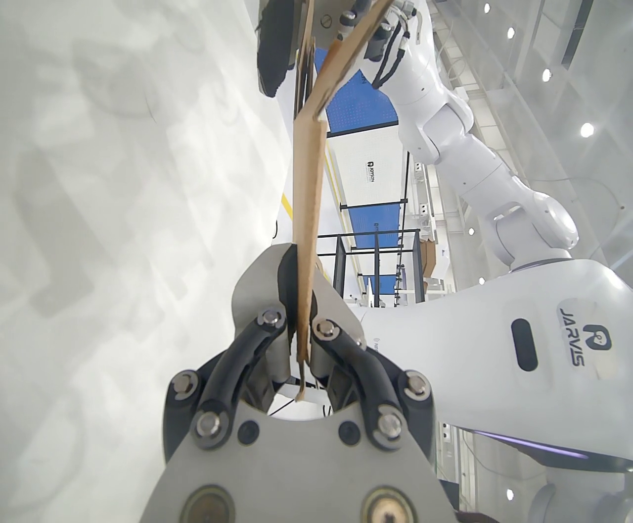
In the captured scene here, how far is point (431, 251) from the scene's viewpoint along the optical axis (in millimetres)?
1822

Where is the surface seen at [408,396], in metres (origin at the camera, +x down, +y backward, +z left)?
(0.039, -0.069, -0.031)

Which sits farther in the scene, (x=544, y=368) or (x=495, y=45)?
(x=495, y=45)

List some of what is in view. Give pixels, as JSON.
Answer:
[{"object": "thin cardboard panel", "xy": [309, 198]}]

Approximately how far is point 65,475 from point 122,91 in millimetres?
298

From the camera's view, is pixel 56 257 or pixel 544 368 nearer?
pixel 56 257

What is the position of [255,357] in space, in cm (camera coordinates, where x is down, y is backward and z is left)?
(3.1, -7.9, 1.6)

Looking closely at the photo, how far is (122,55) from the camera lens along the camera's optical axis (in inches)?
7.38

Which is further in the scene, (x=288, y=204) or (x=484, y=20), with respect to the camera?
(x=484, y=20)

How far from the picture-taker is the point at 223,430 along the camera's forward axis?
0.055 m

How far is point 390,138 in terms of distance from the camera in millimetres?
2985

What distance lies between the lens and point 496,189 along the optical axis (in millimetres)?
427

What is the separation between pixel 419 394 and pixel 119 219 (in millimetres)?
238

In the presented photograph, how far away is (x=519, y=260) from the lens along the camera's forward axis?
0.426m

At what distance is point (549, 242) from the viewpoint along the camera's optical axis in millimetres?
393

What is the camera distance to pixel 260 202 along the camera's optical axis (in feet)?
1.454

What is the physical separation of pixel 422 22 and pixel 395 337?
0.448 meters

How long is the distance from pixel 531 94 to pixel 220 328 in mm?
5555
